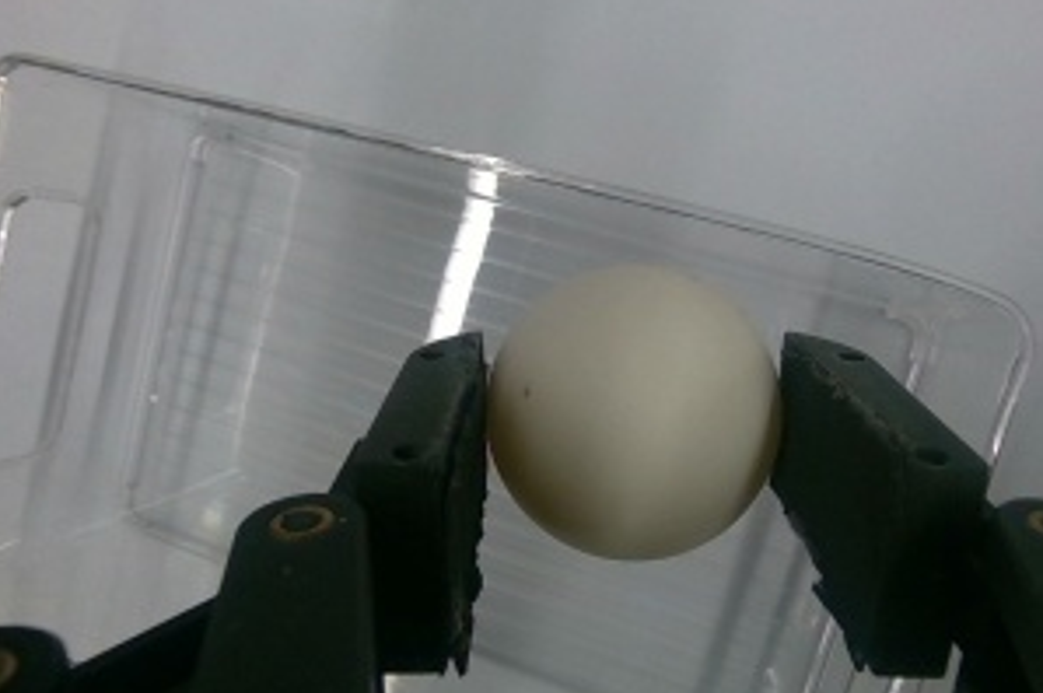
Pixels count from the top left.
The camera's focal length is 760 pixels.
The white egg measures 37 mm across.
